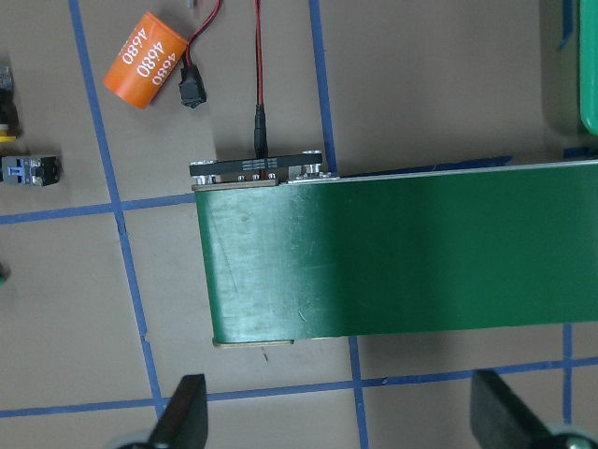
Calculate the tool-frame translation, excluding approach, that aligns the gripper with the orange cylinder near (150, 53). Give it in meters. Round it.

left by 0.15 meters, then up by 0.19 meters

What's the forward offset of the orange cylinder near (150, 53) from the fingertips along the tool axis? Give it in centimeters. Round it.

26 centimeters

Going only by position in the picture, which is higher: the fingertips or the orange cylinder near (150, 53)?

the orange cylinder near (150, 53)

